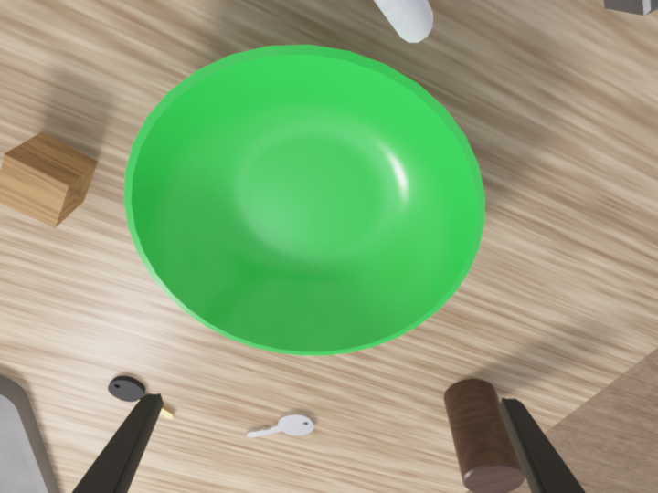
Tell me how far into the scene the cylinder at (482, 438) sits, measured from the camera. Close to 24.4 centimeters.
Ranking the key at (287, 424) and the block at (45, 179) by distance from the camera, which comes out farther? The key is further.
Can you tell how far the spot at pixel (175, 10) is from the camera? Estimated at 16.0 centimeters.
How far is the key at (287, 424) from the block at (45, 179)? Roughly 22.6 centimeters.
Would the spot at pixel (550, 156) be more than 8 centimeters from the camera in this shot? yes
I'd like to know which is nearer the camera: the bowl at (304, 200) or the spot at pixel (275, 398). The bowl at (304, 200).
